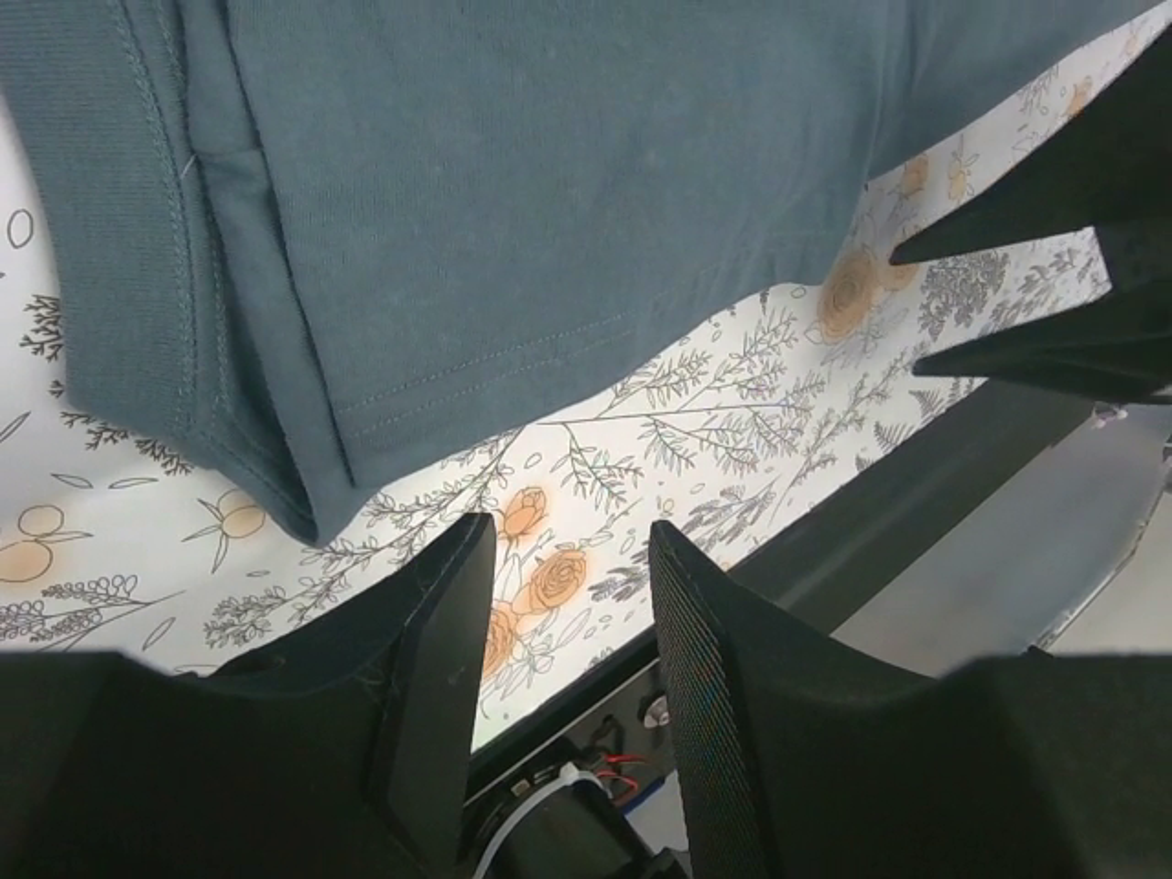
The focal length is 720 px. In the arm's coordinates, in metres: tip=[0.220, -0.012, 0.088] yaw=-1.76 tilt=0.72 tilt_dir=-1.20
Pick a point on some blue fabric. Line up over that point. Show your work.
Blue fabric: pixel (449, 211)
Where the gripper would land: (454, 442)
Gap right in the picture ≈ 0.010 m
Gap up in the picture ≈ 0.054 m
Picture right, in the arm's axes = (cos(yaw), sin(yaw)) = (cos(-1.76), sin(-1.76)) = (-0.188, -0.982)
Picture up, in the arm's axes = (-sin(yaw), cos(yaw)) = (0.982, -0.188)
Move = gap right × picture right + gap up × picture up = 0.010 × (-0.188, -0.982) + 0.054 × (0.982, -0.188) = (0.051, -0.020) m
Goal = tip + move = (0.220, -0.012) + (0.051, -0.020) = (0.271, -0.032) m
Distance to move = √(0.051² + (-0.020)²) = 0.055 m
Lined up to begin with (within 0.02 m)? 0.055 ≥ 0.02, so no
